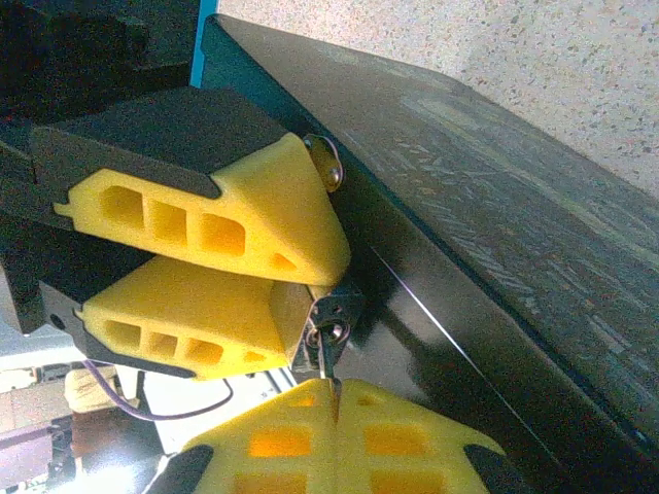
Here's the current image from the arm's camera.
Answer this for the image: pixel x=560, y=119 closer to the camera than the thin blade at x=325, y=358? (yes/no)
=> no
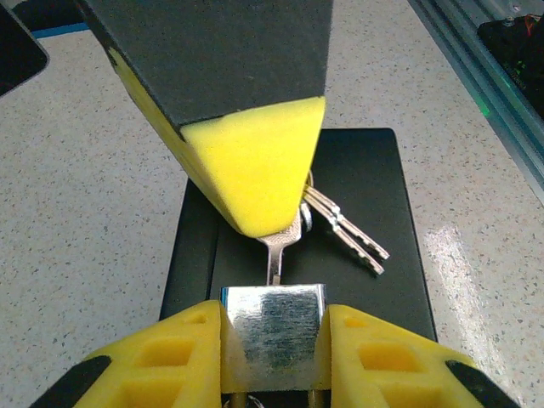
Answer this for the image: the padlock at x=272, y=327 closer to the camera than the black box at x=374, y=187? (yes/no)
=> yes
